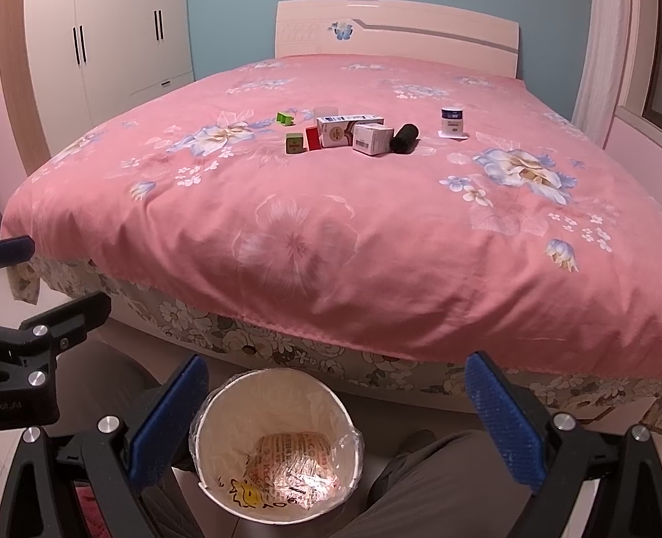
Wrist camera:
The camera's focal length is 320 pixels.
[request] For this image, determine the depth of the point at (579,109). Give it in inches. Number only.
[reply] 61
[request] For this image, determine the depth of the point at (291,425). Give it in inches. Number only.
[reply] 24
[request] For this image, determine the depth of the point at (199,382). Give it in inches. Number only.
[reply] 4
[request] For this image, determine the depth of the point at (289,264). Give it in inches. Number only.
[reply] 15
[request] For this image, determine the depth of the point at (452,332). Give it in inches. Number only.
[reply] 14
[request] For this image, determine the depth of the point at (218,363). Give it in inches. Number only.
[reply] 32
